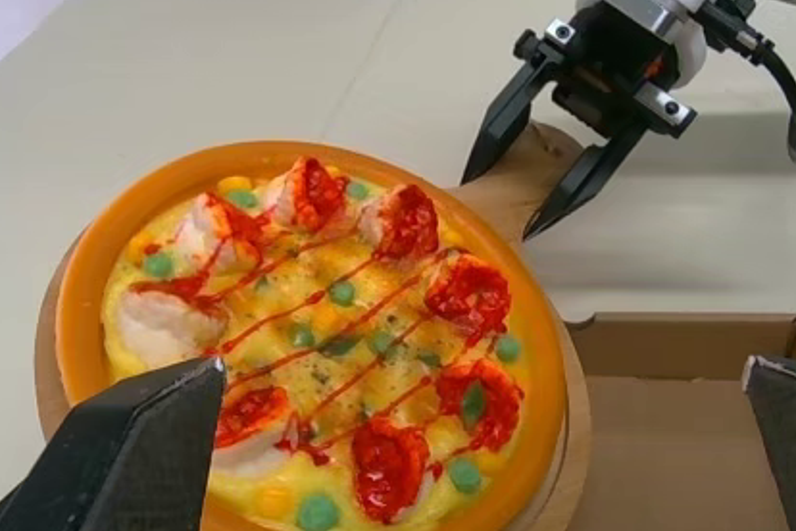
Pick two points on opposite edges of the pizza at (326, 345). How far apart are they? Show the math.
Real size ≈ 13.3 cm
Edges: (201, 193), (463, 513)
Apparent size = √((463 - 201)² + (513 - 193)²) = 414 px
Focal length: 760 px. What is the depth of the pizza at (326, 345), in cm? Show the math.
Distance from the camera = focal length · real size / apparent size = 760 · 13.3 / 414 = 24.4 cm
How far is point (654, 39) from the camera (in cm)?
30.2
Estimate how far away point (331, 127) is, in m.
0.552
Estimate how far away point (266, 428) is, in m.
0.212
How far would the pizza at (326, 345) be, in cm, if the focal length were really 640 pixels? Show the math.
Distance from the camera = focal length · real size / apparent size = 640 · 13.3 / 414 = 20.6 cm
